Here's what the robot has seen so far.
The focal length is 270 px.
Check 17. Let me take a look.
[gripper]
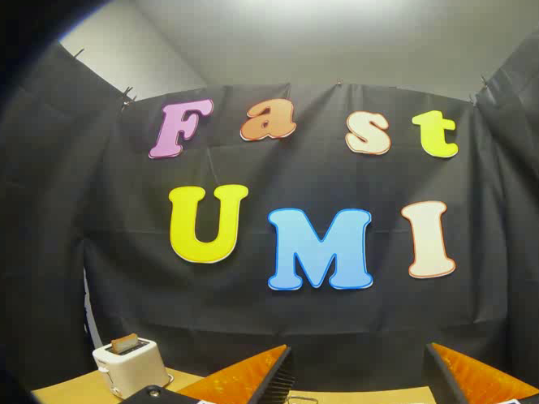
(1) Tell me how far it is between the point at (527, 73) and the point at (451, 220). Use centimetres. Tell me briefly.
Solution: About 72.5 cm.
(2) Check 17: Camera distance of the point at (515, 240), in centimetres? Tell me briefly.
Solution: I'd estimate 56.1 cm.
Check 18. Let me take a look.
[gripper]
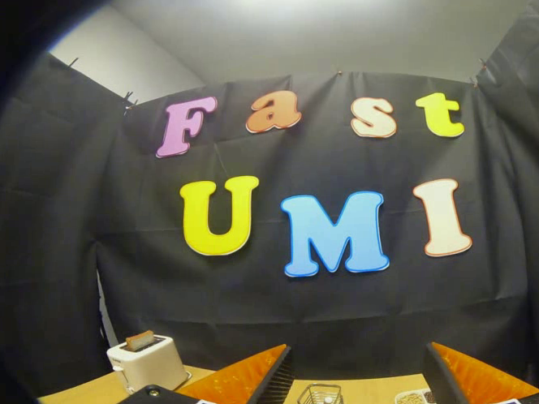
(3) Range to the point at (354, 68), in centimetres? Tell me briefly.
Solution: Roughly 140.8 cm from the viewpoint.
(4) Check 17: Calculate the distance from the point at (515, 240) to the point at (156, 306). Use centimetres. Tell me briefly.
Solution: That's roughly 126.2 cm.
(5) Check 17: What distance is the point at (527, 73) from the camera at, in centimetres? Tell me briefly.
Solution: 49.5 cm.
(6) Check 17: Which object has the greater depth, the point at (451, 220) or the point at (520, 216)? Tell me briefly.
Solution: Looks like the point at (451, 220).
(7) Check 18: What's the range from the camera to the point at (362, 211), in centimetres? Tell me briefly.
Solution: It's roughly 80.0 cm from the lens.
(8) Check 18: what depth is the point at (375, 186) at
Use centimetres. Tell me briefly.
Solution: The point at (375, 186) sits about 81.9 cm away.
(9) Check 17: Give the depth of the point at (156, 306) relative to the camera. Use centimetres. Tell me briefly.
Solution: 84.8 cm.
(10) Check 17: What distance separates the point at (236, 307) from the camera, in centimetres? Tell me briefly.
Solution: That's 78.9 cm.
